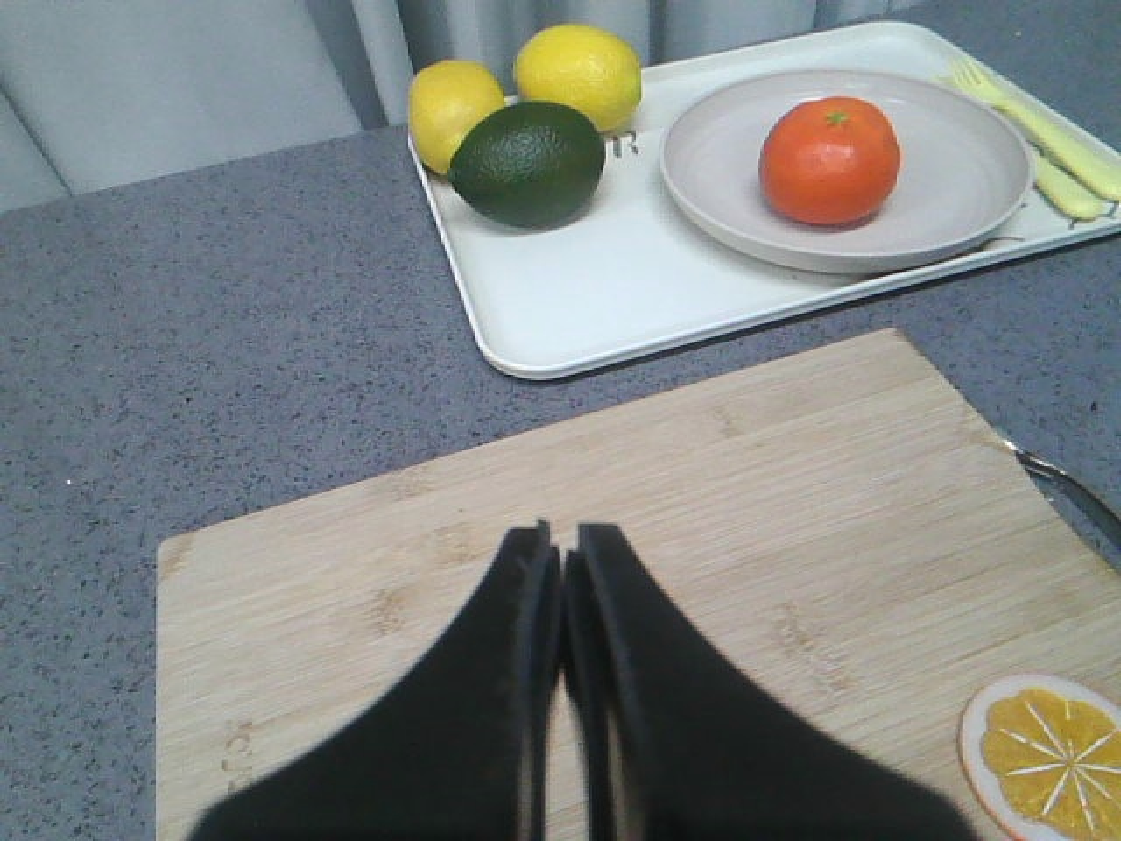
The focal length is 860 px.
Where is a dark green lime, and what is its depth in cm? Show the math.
Location: (528, 167)
Edges: (469, 132), (593, 194)
Size in pixels = √((593 − 469)² + (194 − 132)²) = 139 px
Actual size ≈ 7.5 cm
Depth = focal length × actual size / size in pixels = 860 × 7.5 / 139 = 46.4 cm
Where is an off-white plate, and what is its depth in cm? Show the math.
Location: (967, 174)
Edges: (662, 171), (1032, 171)
Size in pixels = 1032 − 662 = 370 px
Actual size ≈ 19.5 cm
Depth = focal length × actual size / size in pixels = 860 × 19.5 / 370 = 45.3 cm
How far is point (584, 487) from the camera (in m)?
0.344
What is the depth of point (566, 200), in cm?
47.2
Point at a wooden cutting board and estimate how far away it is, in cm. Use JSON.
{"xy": [838, 521], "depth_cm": 32.6}
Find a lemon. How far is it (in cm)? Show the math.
Location: (578, 65)
Edges: (524, 47), (640, 97)
Size in pixels = √((640 − 524)² + (97 − 47)²) = 126 px
Actual size ≈ 7.9 cm
Depth = focal length × actual size / size in pixels = 860 × 7.9 / 126 = 53.9 cm
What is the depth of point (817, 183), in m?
0.441
